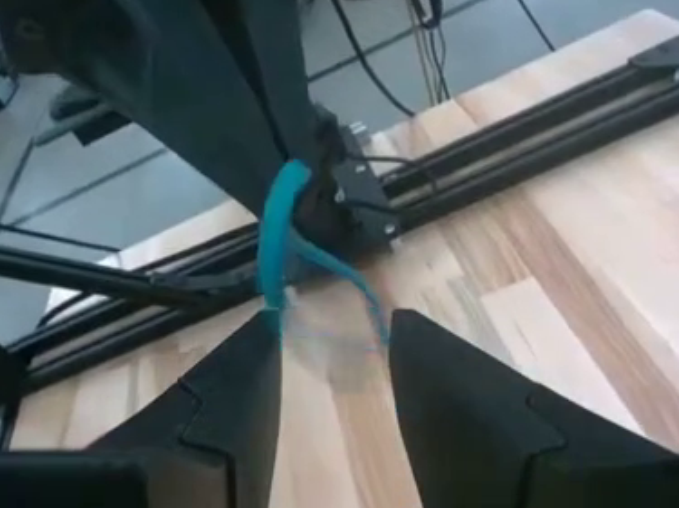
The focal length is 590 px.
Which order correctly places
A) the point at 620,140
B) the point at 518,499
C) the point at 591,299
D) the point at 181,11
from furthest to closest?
the point at 620,140 → the point at 591,299 → the point at 181,11 → the point at 518,499

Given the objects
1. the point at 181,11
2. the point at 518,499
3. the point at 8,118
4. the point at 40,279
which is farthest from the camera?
the point at 8,118

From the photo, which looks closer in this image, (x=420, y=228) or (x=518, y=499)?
(x=518, y=499)

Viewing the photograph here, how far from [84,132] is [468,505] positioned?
1.008 m

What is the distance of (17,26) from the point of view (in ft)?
0.383

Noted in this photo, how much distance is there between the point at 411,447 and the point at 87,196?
316.1 cm

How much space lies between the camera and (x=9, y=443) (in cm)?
54.0

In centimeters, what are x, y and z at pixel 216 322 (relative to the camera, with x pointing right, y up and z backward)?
(-11.9, -6.6, -55.7)

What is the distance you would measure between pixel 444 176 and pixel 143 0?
0.494 meters

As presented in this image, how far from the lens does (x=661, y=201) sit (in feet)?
1.555

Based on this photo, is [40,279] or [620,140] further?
[620,140]

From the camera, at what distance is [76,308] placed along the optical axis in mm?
632

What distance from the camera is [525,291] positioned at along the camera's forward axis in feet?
1.505

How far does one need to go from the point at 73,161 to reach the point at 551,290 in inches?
135.55

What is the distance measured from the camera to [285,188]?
9.8cm

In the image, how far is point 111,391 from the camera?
543mm

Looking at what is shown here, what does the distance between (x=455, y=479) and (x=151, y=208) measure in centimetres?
268.2

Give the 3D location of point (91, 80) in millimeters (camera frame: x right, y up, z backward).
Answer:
(-55, 38, -123)

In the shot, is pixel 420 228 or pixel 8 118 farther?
pixel 8 118

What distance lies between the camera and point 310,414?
44.7 centimetres

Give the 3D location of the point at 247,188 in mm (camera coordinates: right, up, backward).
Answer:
(-17, 12, -108)

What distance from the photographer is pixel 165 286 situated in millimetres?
543

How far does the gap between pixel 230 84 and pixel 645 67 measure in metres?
0.560
